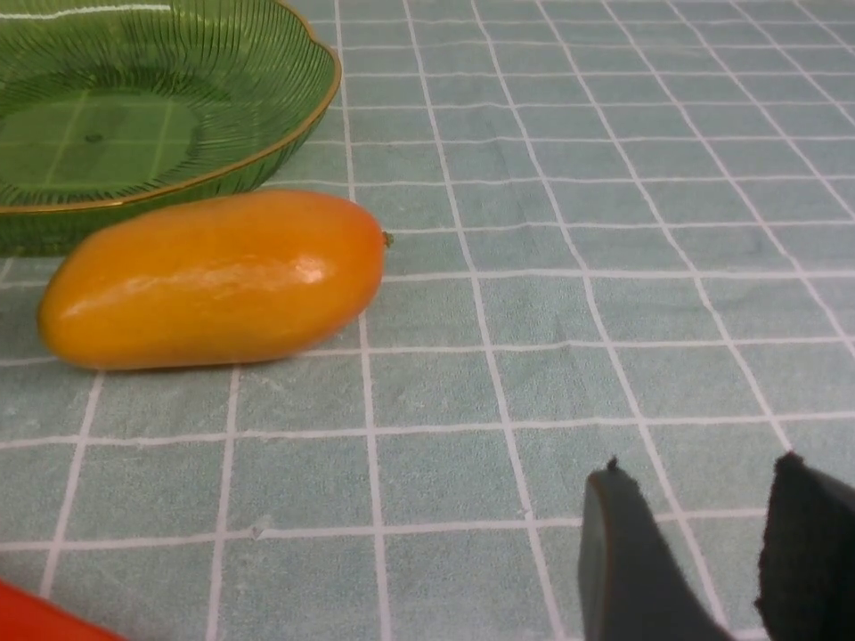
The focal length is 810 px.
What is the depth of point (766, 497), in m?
0.261
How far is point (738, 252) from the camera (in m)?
0.357
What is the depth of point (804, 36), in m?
0.535
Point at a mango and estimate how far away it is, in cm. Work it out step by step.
Pixel: (212, 281)
Endpoints: (45, 293), (383, 267)
Span in the image = sqrt((383 - 45)^2 + (293 - 267)^2) = 339 px
Physical span: about 11.3 cm
Depth = focal length * physical span / span in the image = 810 * 11.3 / 339 = 27.0 cm
